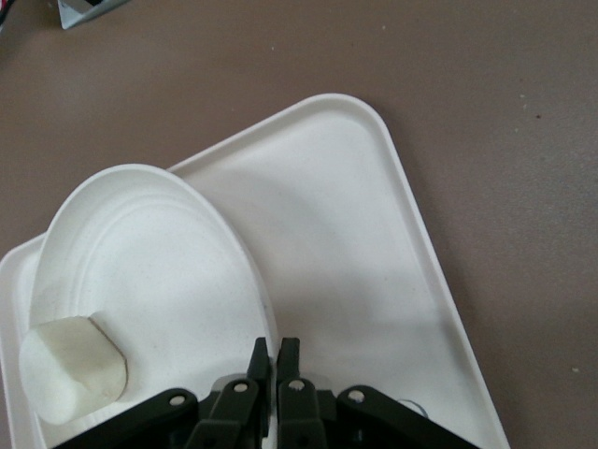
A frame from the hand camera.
Query: The spot at pixel (247, 40) nearer to the lens than the spot at pixel (530, 31)? True or false?
Result: false
Query: The spot at pixel (534, 386) nearer to the lens than the spot at pixel (95, 285)? True or false?
Result: true
Query: The spot at pixel (518, 371) nearer to the lens than the spot at pixel (158, 130)? True or false?
Result: true
Query: Can you measure the spot at pixel (530, 31) to the spot at pixel (247, 40), in cm? Leave out the unit.
Result: 15.1
